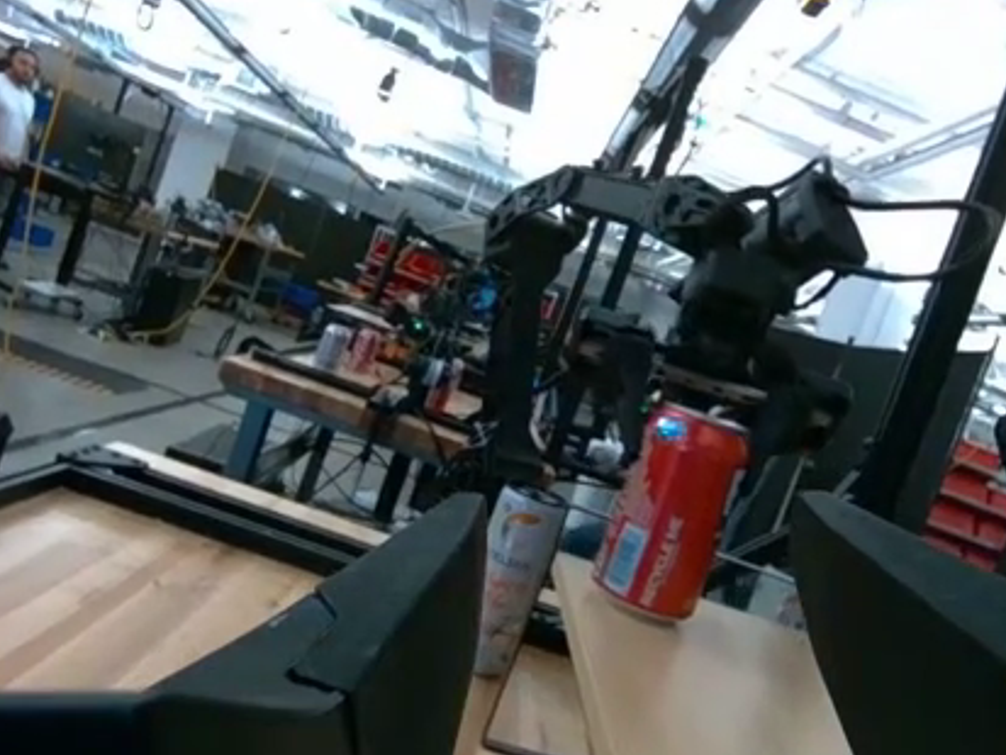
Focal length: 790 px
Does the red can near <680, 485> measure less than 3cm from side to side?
No
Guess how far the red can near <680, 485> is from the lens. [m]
0.453m or so.
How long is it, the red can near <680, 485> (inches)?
Around 4.7in, longest side.
